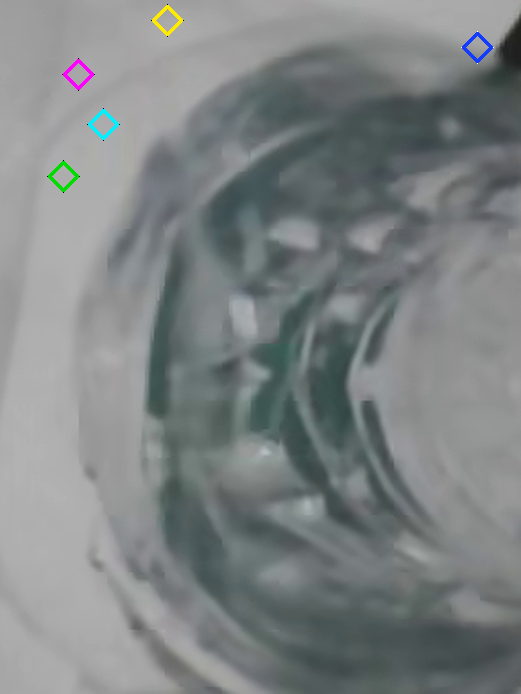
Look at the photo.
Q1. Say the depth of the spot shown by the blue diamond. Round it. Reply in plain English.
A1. The spot shown by the blue diamond lies at roughly 27 centimetres from the camera.

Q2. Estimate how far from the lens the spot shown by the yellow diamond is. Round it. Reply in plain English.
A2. From the lens, the spot shown by the yellow diamond is about 39 centimetres away.

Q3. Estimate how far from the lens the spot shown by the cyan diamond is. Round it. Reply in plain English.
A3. The spot shown by the cyan diamond has a depth from the camera of 41 centimetres.

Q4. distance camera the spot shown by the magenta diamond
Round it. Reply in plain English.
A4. Relative to the camera, the spot shown by the magenta diamond sits at a depth of 43 centimetres.

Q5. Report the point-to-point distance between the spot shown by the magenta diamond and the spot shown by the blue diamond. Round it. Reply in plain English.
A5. The estimated distance from the spot shown by the blue diamond to the spot shown by the magenta diamond is 22 centimetres.

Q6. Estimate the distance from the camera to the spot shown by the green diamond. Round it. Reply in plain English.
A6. In camera coordinates, the spot shown by the green diamond has a depth of 42 centimetres.

